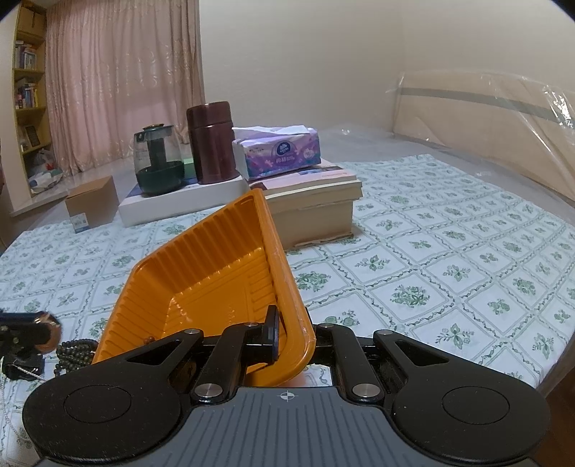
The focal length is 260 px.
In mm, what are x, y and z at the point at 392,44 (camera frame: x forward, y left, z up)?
(1326, -719, 1390)

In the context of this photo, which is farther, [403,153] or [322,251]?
[403,153]

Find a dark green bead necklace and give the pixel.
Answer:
(74,354)

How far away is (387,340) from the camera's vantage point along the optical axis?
0.08 m

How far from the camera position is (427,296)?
309 mm

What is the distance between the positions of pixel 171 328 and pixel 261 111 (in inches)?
54.90

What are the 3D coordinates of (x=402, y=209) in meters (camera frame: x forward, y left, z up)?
(0.538, -0.248, 0.084)

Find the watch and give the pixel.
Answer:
(55, 338)

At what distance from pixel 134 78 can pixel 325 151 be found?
1.76 meters

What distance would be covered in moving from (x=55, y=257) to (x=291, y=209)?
1.878ft

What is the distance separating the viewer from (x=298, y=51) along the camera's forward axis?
4.108 ft

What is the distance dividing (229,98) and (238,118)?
0.13m

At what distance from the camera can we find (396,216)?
514mm

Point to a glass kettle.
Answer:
(158, 162)

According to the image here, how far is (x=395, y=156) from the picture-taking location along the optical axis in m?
1.00

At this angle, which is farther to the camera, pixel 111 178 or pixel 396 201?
pixel 111 178

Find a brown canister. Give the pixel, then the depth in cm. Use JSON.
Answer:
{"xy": [212, 142], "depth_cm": 58.0}

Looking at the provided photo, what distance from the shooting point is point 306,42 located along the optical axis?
48.53 inches

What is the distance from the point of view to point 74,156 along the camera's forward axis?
63.70 inches

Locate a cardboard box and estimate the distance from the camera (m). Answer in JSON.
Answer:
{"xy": [92, 203], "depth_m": 0.570}

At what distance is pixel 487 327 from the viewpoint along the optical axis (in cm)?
24.5

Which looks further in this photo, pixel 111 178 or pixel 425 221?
pixel 111 178

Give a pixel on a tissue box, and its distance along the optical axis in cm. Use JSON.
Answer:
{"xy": [277, 151], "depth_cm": 42.2}
